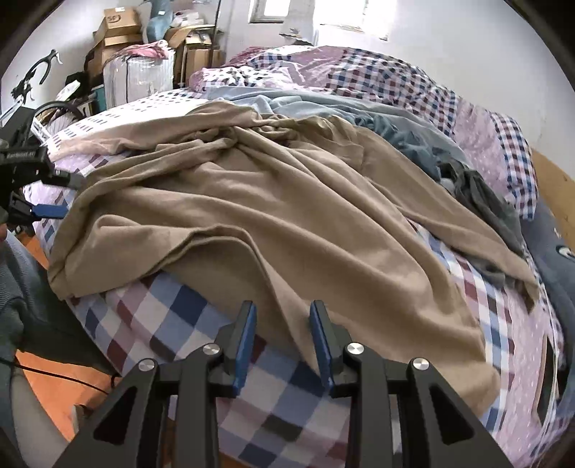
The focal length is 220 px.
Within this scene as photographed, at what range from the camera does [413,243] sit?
0.596ft

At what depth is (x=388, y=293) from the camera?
14.1 cm

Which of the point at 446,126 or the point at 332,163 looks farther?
the point at 446,126

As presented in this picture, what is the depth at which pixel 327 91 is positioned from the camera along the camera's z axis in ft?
2.121

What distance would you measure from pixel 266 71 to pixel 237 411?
102.1 cm

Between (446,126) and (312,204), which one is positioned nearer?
(312,204)

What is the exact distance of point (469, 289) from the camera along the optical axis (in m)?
0.187

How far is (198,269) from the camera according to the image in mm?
154

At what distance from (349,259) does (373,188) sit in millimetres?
123

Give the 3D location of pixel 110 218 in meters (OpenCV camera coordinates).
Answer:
(-0.158, -0.029, 0.155)

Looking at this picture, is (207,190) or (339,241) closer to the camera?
(339,241)

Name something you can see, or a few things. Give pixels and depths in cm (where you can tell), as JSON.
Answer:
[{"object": "checked bed cover", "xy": [161, 317], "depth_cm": 14.0}, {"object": "large tan garment", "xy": [251, 201]}, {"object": "dark grey garment", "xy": [482, 194]}]

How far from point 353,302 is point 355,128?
317 mm

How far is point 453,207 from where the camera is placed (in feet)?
0.882

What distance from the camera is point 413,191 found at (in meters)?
0.290

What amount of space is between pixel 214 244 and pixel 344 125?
314 mm

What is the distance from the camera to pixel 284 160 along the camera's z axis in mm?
223

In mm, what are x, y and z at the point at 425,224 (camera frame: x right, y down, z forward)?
(191, -34, 253)
